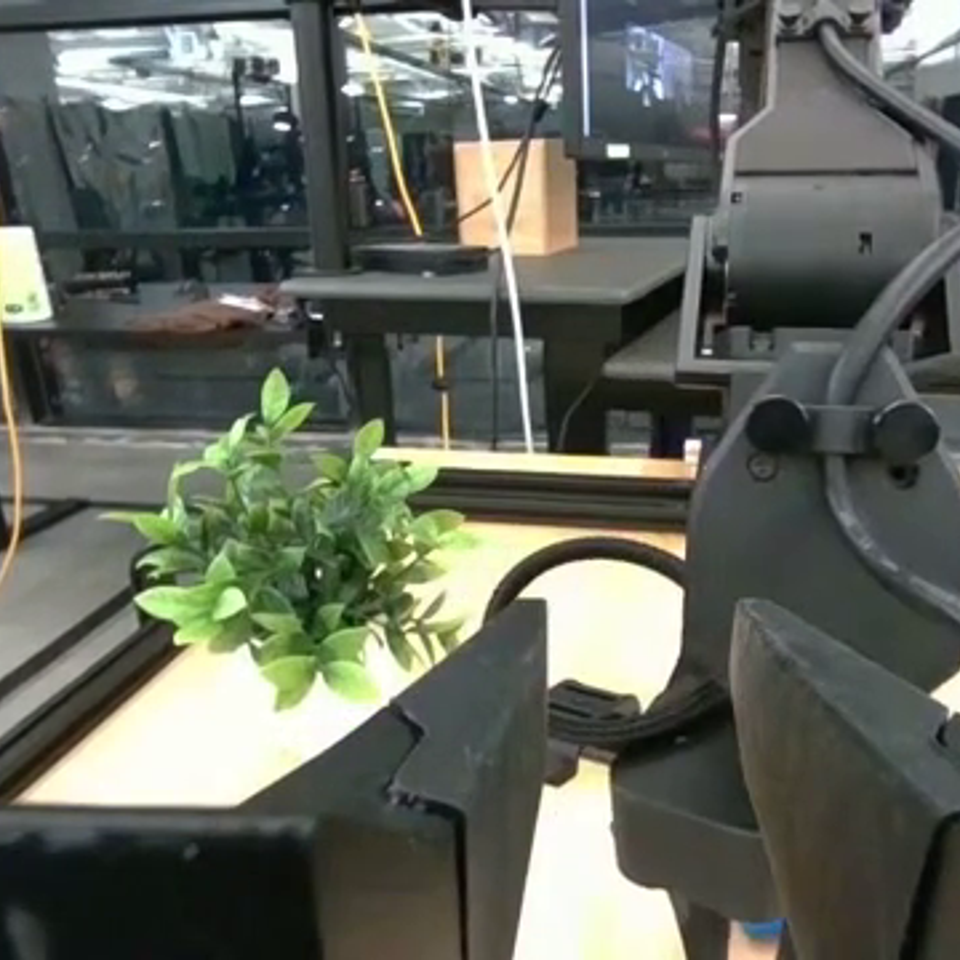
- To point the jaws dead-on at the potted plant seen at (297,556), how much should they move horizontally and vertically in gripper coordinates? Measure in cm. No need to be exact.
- Left 13 centimetres, down 11 centimetres
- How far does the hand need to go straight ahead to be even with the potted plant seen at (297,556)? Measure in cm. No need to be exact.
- 26 centimetres
